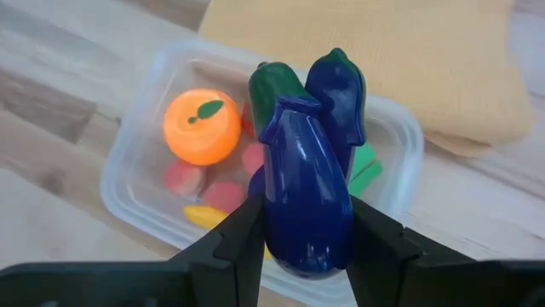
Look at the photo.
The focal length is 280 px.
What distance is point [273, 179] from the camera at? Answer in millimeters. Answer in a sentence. The camera is separated from point [273, 179] by 88 millimeters.
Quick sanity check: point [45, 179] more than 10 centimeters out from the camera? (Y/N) Y.
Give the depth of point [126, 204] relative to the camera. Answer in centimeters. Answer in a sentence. Point [126, 204] lies at roughly 16.8 centimeters from the camera.
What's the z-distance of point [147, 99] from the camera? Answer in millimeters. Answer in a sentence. Point [147, 99] has a depth from the camera of 179 millimeters.
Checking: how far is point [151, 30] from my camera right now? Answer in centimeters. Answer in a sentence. The estimated depth of point [151, 30] from the camera is 24.3 centimeters.
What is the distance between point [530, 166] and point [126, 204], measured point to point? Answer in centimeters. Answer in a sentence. Between point [530, 166] and point [126, 204], the distance is 27.7 centimeters.
